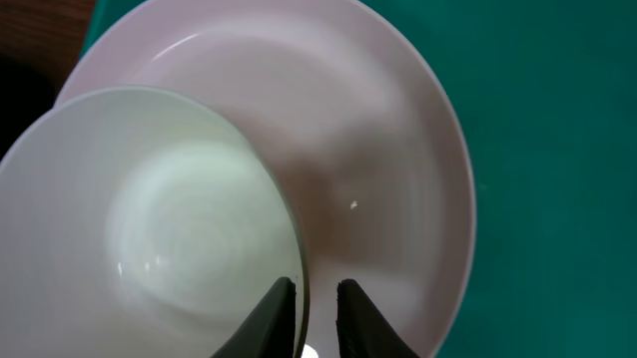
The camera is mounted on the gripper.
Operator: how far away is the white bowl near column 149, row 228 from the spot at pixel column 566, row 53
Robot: Around 7.1 inches
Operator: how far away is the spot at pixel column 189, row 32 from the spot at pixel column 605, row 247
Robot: Around 7.5 inches
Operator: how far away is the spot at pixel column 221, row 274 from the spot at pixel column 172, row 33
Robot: Around 4.4 inches
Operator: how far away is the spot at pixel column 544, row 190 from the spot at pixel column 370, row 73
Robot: Around 3.1 inches
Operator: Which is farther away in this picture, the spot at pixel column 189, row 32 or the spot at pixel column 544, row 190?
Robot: The spot at pixel column 189, row 32
